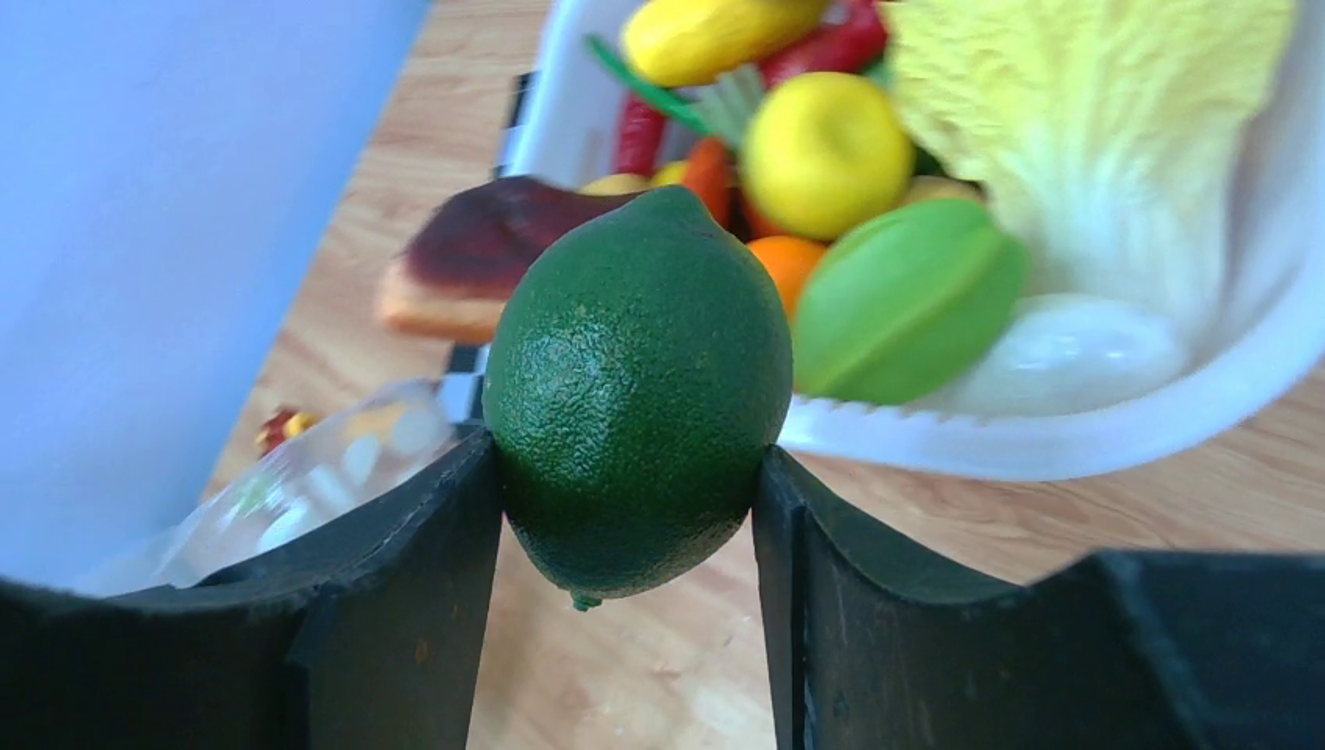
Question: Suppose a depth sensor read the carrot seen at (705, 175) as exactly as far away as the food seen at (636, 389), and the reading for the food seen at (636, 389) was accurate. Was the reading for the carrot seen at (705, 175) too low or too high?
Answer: Too low

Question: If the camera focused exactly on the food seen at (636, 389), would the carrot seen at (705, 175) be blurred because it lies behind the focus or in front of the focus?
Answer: Behind the focus

